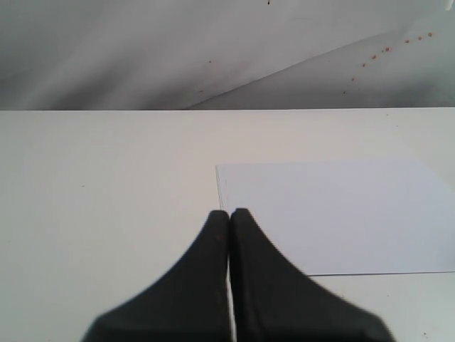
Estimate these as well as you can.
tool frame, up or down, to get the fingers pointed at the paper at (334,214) Shift down.
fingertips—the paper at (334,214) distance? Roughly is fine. About 0.37 m from the paper at (334,214).
